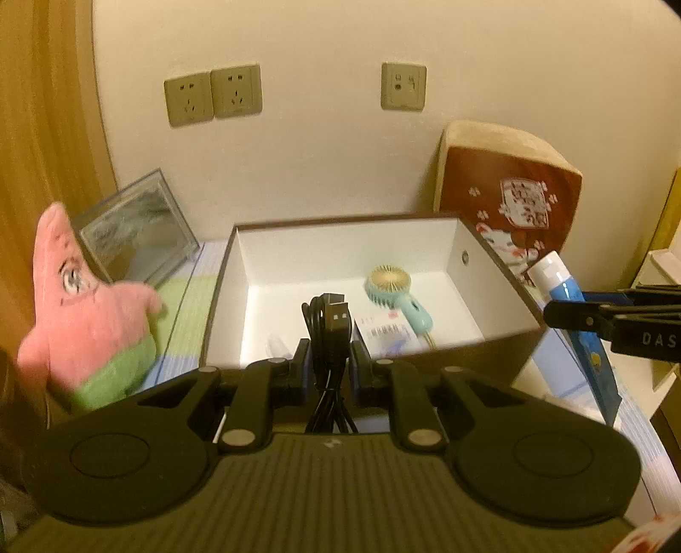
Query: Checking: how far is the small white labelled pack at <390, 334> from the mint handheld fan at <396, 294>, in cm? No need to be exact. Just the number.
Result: 8
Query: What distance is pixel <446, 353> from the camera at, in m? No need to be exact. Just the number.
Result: 0.26
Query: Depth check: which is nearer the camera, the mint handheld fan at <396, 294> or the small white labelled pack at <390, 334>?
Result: small white labelled pack
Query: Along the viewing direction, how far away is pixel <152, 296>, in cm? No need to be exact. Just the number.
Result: 40
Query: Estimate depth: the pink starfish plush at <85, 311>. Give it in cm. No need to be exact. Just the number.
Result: 27
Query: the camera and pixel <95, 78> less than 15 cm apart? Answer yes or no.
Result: No.
